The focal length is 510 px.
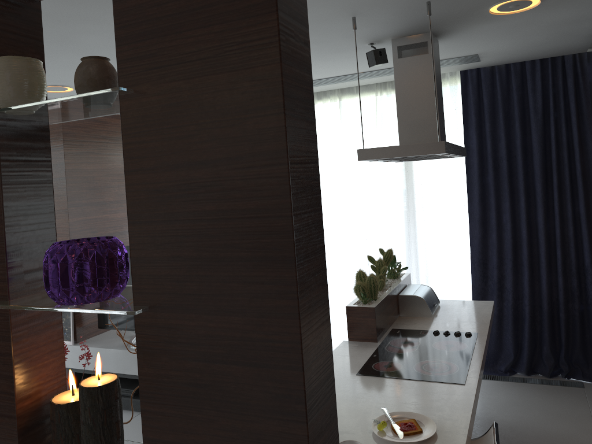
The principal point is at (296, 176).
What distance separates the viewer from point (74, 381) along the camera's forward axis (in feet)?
2.98

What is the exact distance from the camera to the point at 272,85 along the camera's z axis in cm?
67

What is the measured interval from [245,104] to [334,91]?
4230mm

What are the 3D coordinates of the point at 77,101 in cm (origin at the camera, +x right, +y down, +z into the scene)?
(-34, -12, 80)

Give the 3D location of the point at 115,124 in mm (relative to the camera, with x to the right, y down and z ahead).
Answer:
(-1712, -498, 4855)

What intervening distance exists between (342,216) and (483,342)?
7.06ft

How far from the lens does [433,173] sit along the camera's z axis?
4.46 metres

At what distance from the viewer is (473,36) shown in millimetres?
3227

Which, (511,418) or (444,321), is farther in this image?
(511,418)

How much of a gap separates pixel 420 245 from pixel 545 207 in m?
1.08

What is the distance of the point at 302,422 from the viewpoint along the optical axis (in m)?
0.66

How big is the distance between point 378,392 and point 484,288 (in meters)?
2.39

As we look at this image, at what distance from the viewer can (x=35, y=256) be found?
937 mm

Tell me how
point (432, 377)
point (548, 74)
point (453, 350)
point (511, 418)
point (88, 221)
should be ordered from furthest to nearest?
point (88, 221)
point (548, 74)
point (511, 418)
point (453, 350)
point (432, 377)

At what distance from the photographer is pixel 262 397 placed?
0.69 metres

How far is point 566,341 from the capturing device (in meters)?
4.03

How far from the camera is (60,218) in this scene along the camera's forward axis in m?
4.31

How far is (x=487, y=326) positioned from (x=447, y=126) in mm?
1914

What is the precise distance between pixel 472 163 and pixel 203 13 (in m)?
3.96

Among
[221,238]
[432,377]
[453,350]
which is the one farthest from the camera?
[453,350]

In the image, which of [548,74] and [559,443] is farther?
[548,74]

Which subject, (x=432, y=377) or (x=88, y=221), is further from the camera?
(x=88, y=221)

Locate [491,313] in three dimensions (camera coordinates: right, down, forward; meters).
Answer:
(1.28, 0.90, 3.35)
